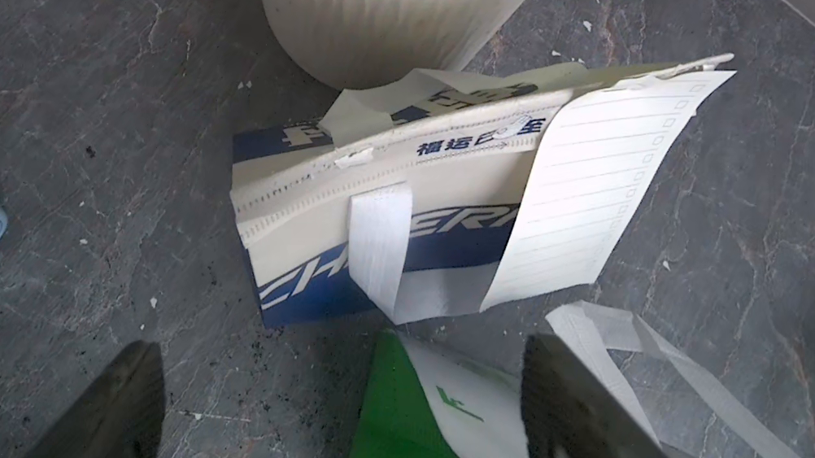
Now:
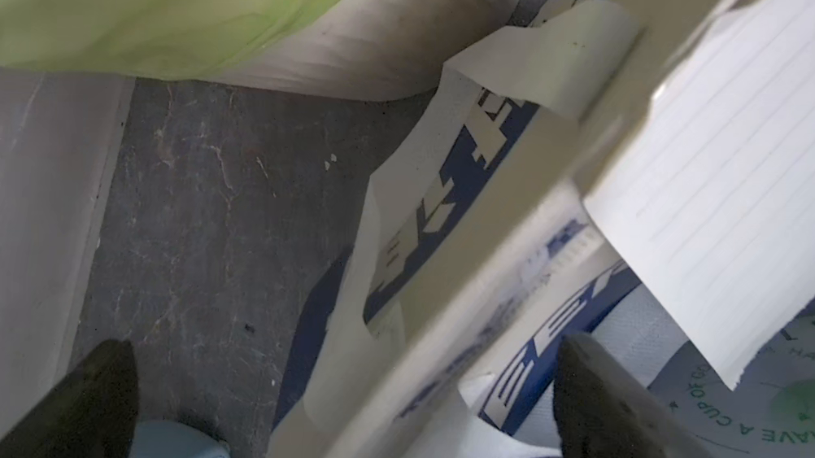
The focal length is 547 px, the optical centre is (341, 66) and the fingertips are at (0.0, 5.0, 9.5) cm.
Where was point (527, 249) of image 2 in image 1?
[520, 112]
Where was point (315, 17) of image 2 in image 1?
out of view
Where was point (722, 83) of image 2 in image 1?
[610, 116]
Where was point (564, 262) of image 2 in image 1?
[516, 143]
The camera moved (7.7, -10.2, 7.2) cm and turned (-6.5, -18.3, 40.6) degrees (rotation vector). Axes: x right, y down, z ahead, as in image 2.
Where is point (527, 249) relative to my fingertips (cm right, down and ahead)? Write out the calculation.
In image 1: (520, 112)
Lens distortion: small
With the camera's turn undone = (520, 112) rotated by (6.5, 18.3, -40.6) degrees = (692, -162)
Disparity in y = -162 - 249 = -411 px
Pixels from centre = -162 - 66 = -228 px
Depth = (focal length × move down - pixels from centre × move ahead) / disparity = (547 × (-10.2) - (-228) × 7.2) / (-411) = (-5579.4 - (-1641.6)) / (-411) = -3937.8 / (-411) = 9.6 cm
Right of the camera ≈ 3.3 cm
Down from the camera ≈ 3.0 cm
Offset = (right, down, depth) - fingertips = (3.3, 3.0, 9.6) - (0.0, 5.0, 9.5) = (3.3, -2.0, 0.1) cm
If I closed now, would that point be between the fingertips? maybe
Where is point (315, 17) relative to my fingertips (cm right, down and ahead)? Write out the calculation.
In image 1: out of view, so can't triangulate
Estimated depth ≈ 17.3 cm
Right of the camera = (x - centre x) × depth / focal length = (315 - 341) × 17.3 / 547 = -0.8 cm
Down from the camera = (y - centre y) × depth / focal length = (17 - 66) × 17.3 / 547 = -1.5 cm
Offset = (right, down, depth) - fingertips = (-0.8, -1.5, 17.3) - (0.0, 5.0, 9.5) = (-0.8, -6.5, 7.8) cm
If I closed now, would that point be between the fingertips? no
